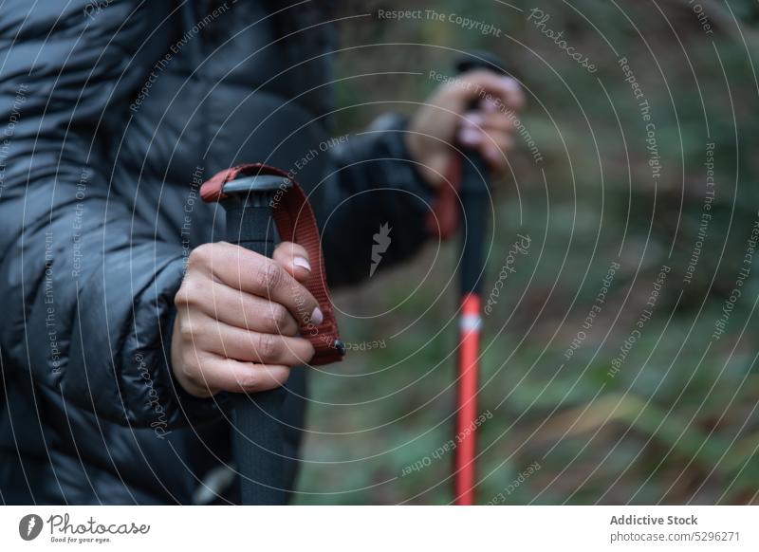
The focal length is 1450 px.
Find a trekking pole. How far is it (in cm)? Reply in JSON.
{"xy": [469, 295], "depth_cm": 128.2}
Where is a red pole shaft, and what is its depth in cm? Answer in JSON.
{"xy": [467, 399], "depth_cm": 128.8}
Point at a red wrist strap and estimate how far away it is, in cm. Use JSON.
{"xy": [303, 235], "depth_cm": 99.3}
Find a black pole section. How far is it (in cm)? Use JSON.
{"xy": [267, 403], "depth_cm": 99.1}
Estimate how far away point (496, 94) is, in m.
1.248
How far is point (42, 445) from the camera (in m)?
1.178
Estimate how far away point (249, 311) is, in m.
0.958
